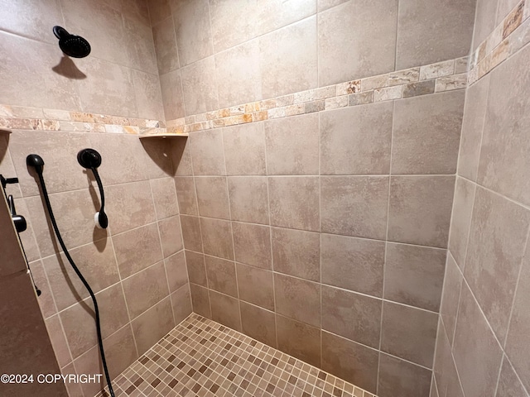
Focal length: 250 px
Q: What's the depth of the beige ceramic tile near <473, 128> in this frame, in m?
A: 0.765 m
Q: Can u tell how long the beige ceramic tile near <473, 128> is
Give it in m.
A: 0.312 m
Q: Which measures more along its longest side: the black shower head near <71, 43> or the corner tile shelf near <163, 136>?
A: The corner tile shelf
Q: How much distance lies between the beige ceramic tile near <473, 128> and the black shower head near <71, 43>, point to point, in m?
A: 1.554 m
